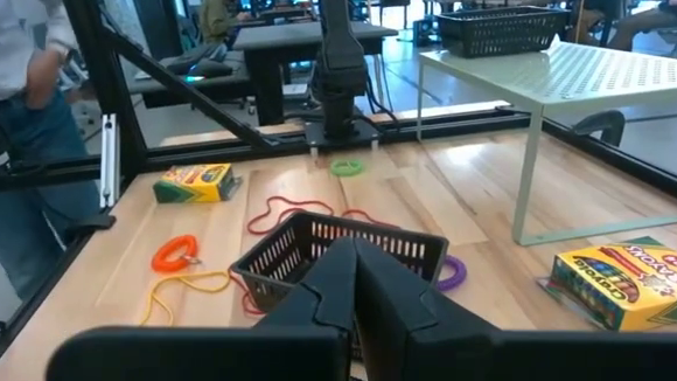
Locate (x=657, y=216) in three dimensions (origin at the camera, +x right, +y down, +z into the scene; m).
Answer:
(0.361, 0.030, 0.441)

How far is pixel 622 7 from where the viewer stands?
3.750 metres

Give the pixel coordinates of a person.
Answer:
(0, 69)

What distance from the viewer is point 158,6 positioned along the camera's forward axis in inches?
190.23

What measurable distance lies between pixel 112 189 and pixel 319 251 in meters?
0.354

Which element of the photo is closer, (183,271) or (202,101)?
(183,271)

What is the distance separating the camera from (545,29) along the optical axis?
54.0 cm

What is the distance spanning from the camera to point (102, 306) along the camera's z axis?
356 mm

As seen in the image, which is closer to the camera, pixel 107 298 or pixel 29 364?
pixel 29 364

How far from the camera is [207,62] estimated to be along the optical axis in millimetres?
1059

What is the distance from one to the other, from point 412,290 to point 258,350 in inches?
1.73

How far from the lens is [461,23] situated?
0.527m

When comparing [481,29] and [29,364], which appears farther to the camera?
[481,29]

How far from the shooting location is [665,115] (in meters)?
3.095

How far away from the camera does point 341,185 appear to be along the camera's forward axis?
552 mm

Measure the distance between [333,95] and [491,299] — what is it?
41.6 cm

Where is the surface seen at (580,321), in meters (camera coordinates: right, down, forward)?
(0.196, 0.107, 0.315)

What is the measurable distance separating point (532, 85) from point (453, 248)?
187mm
